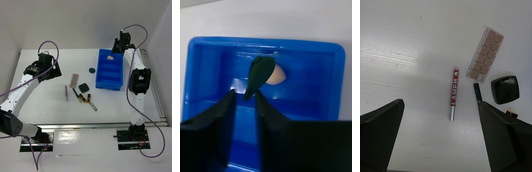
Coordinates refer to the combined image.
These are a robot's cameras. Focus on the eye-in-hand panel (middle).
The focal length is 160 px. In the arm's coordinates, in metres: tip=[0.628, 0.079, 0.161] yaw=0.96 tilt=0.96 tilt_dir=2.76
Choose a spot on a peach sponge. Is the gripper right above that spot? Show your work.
Peach sponge: at (277, 76)
Spot straight below the gripper: (272, 87)
Error right in the image ≈ 0.013 m
Error up in the image ≈ 0.018 m
Image right, in the arm's axes = (cos(yaw), sin(yaw)) = (cos(0.96), sin(0.96)) = (0.574, 0.819)
Image up, in the arm's axes = (-sin(yaw), cos(yaw)) = (-0.819, 0.574)
Move = error right × image right + error up × image up = 0.013 × (0.574, 0.819) + 0.018 × (-0.819, 0.574) = (-0.007, 0.021) m
Target = tip + move = (0.628, 0.079) + (-0.007, 0.021) = (0.621, 0.100) m
Length of the move = √((-0.007)² + 0.021²) = 0.022 m
Lined up (within 0.02 m)? 0.022 ≥ 0.02, so no
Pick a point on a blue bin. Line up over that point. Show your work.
Blue bin: at (194, 77)
Spot straight below the gripper: (272, 87)
Error right in the image ≈ -0.099 m
Error up in the image ≈ 0.015 m
Image right, in the arm's axes = (cos(yaw), sin(yaw)) = (cos(0.96), sin(0.96)) = (0.574, 0.819)
Image up, in the arm's axes = (-sin(yaw), cos(yaw)) = (-0.819, 0.574)
Move = error right × image right + error up × image up = -0.099 × (0.574, 0.819) + 0.015 × (-0.819, 0.574) = (-0.069, -0.072) m
Target = tip + move = (0.628, 0.079) + (-0.069, -0.072) = (0.559, 0.007) m
Length of the move = √((-0.069)² + (-0.072)²) = 0.100 m
Lined up before moving (within 0.02 m)? 0.100 ≥ 0.02, so no
